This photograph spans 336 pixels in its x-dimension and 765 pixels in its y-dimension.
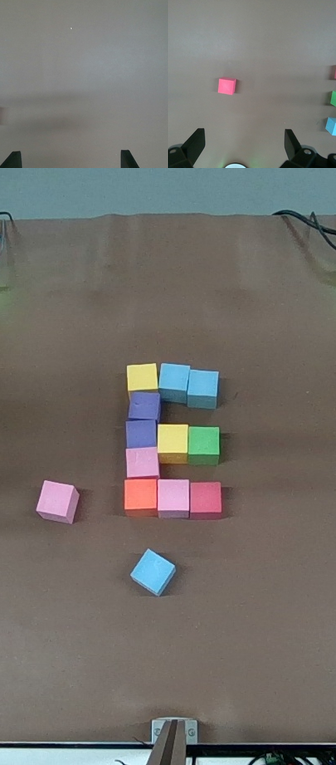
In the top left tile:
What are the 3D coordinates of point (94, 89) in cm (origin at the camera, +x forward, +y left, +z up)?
(56.3, -3.7, -2.0)

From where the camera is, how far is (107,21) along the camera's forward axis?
1.822 ft

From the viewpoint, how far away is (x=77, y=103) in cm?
56.5

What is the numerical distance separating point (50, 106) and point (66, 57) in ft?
0.568

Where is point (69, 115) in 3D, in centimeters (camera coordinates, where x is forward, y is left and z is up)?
(56.6, 4.9, -10.6)

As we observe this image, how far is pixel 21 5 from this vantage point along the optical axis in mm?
556

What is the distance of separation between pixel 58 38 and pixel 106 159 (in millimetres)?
439

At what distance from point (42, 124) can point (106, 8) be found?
17.22 inches

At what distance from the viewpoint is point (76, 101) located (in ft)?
1.851

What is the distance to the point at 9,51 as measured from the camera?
0.561 metres

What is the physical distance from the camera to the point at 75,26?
21.91 inches

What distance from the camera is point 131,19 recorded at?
55.4 centimetres

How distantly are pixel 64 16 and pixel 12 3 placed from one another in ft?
0.572

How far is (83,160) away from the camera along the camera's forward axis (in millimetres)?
572

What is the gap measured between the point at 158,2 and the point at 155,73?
9.04 inches

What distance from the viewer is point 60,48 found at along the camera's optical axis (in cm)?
55.9

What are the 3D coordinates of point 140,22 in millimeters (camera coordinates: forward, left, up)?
(554, -184, 200)

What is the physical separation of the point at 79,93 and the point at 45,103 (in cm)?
12.3
